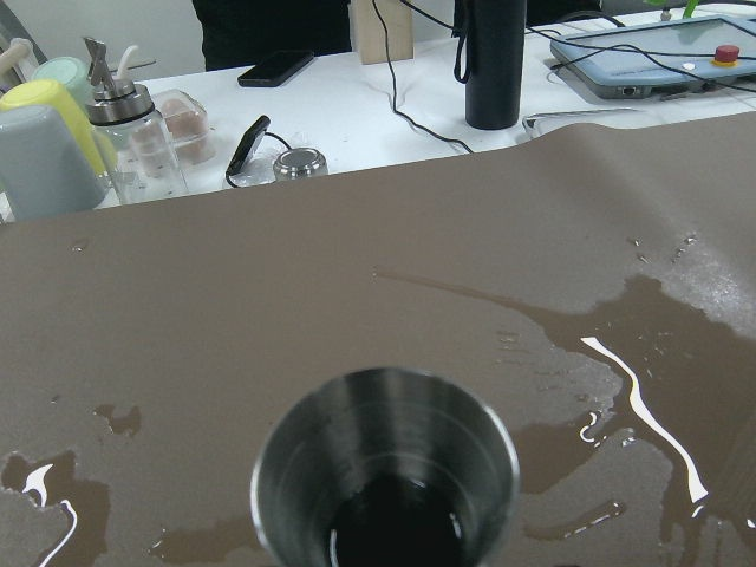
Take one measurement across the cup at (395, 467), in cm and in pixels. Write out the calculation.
True size ~ 4.7 cm
Opposite edges: (254, 467), (517, 467)
Size in the image = 517 - 254 = 263 px
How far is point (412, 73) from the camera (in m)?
0.910
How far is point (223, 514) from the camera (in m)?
0.218
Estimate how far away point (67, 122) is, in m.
0.489
